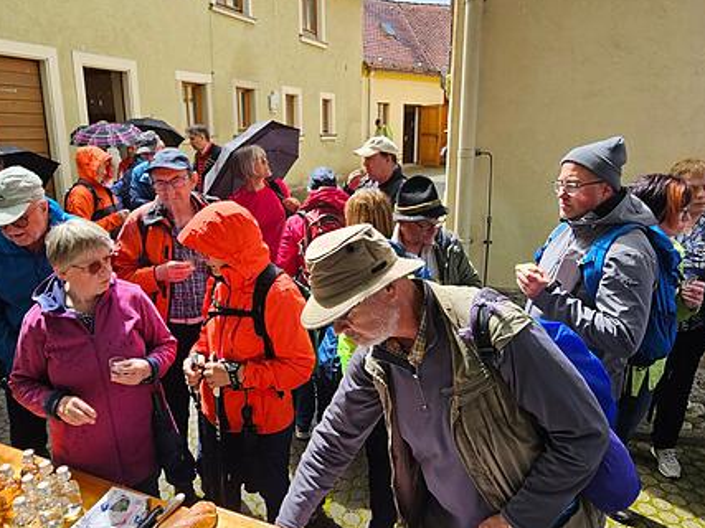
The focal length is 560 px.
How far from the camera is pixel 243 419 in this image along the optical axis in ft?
8.40

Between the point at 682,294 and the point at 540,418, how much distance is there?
2.31 metres

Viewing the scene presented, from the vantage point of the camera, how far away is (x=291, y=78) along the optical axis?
51.9 feet

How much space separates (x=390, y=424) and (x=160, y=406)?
3.94ft

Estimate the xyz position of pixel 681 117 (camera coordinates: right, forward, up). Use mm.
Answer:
(3100, 5397, 1382)

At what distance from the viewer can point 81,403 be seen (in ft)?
6.77

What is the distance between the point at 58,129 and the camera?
8.78m

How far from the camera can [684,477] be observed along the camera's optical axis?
12.1 feet

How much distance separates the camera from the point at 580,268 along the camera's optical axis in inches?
99.3

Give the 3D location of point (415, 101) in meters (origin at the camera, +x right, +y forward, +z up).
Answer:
(2.63, 23.91, 6.93)

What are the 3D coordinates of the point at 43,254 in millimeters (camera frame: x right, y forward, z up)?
(-1636, 2889, 47)

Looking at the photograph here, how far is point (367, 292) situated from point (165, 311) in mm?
2150

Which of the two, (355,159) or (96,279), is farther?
(355,159)

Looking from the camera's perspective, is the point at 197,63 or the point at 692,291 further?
the point at 197,63

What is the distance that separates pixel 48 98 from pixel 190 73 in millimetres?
3633

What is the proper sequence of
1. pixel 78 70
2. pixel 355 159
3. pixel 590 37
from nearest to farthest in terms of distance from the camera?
pixel 590 37, pixel 78 70, pixel 355 159

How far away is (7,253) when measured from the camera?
2830 millimetres

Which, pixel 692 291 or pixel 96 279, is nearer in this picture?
pixel 96 279

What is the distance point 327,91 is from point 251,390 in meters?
16.6

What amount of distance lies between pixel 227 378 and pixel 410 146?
78.9 feet

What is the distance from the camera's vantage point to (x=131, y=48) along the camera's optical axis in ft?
33.1

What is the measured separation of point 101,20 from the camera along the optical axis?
368 inches

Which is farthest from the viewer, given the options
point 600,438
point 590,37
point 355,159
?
point 355,159
